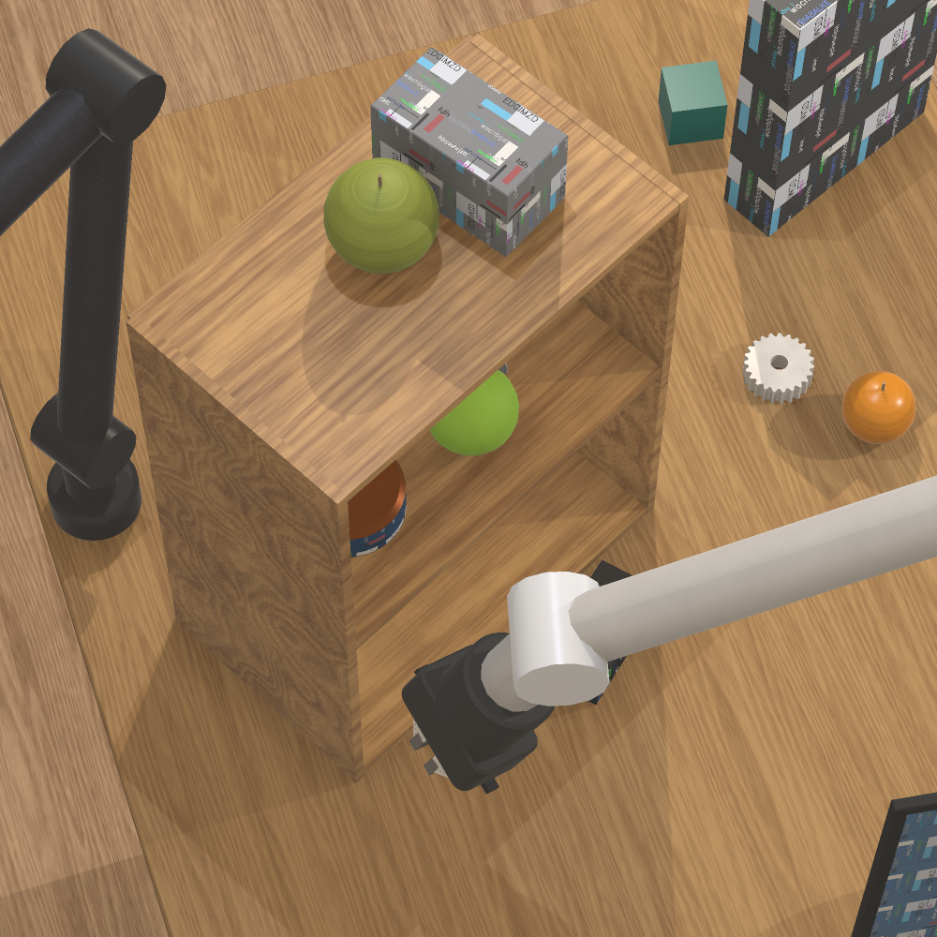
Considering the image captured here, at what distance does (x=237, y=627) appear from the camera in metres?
2.352

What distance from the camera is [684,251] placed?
2.641 m

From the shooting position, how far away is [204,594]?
2359 mm

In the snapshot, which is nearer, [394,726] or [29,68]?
[394,726]

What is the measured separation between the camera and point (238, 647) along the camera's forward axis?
238.5 centimetres

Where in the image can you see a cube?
[692,102]

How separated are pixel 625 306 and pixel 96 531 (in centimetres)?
48.2

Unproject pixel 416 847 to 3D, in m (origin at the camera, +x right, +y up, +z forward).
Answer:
(-0.040, -0.288, 2.364)

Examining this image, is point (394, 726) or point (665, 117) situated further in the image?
point (665, 117)

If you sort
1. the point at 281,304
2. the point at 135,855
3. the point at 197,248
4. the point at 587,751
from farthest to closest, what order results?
the point at 135,855, the point at 197,248, the point at 587,751, the point at 281,304

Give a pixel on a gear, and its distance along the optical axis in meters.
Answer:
(775, 379), 2.554 meters

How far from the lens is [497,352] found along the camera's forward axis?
2075 millimetres

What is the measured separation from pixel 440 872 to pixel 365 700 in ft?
0.500

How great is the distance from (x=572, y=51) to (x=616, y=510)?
1.549 ft

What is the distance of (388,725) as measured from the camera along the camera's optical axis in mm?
2406

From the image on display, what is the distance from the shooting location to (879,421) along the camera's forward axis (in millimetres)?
2503

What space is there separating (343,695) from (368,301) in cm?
33.0

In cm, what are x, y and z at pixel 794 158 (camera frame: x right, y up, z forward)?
(26.9, 25.6, 257.1)

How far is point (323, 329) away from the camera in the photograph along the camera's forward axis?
6.835ft
